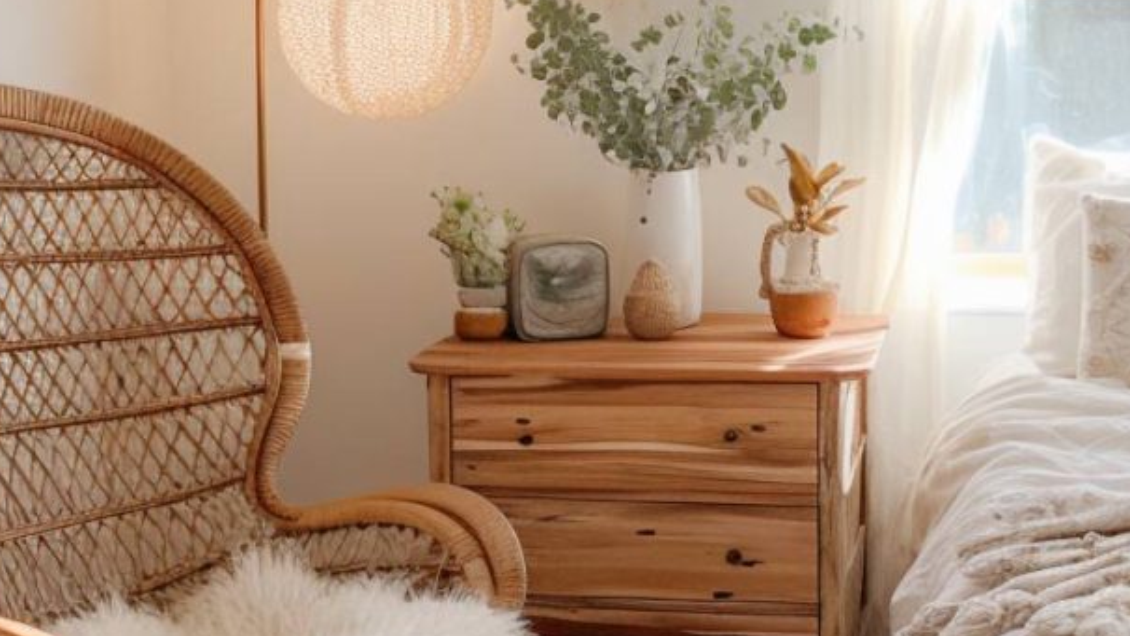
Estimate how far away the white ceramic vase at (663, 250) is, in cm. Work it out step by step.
Opposite edges: (676, 169), (676, 330)
Actual span ≈ 28.9 cm
Span in the image = 330 - 169 = 161 px
Focal length ≈ 1750 px
Distance from the camera = focal length · actual span / span in the image = 1750 · 28.9 / 161 = 314.1 cm
